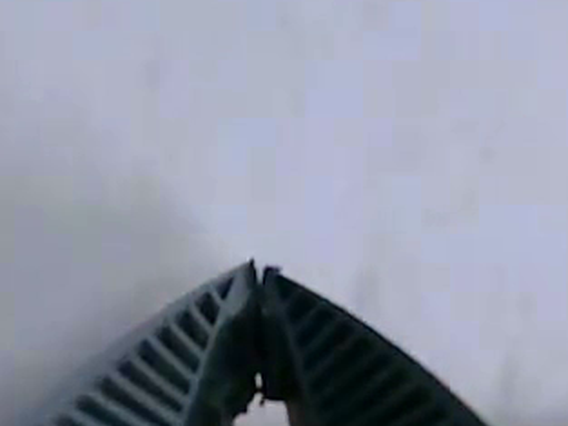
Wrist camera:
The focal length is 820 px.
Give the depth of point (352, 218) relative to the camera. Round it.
14 cm.
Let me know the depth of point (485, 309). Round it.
14 cm.
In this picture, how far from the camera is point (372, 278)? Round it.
14 cm.
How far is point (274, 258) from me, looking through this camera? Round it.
14 cm.
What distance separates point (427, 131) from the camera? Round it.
15 cm.
